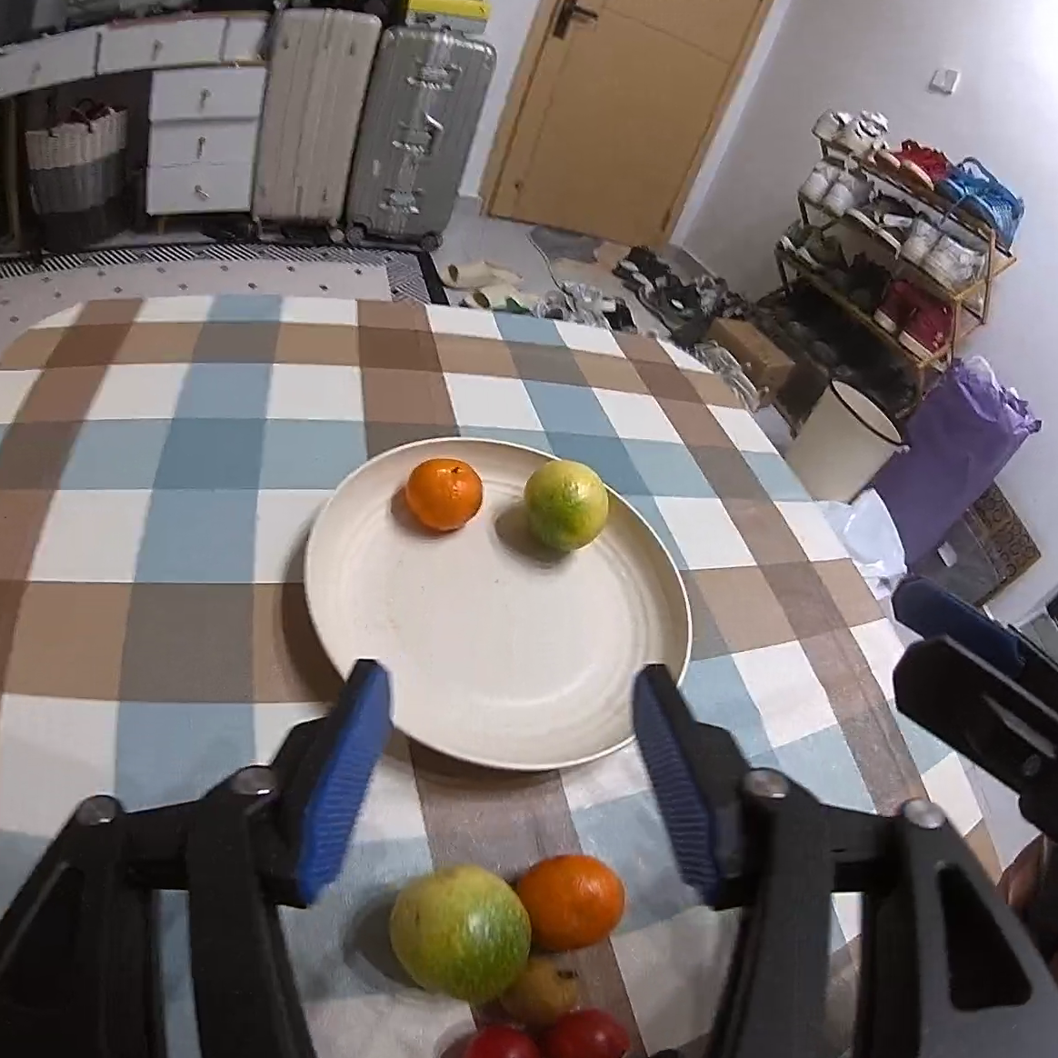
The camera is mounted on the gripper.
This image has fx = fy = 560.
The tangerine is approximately 0.049 meters in width.
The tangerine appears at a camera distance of 0.335 meters.
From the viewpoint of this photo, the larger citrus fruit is 0.340 meters away.
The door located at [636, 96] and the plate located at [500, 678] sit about 3.134 meters from each other.
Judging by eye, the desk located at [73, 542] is 0.267 meters from the camera.
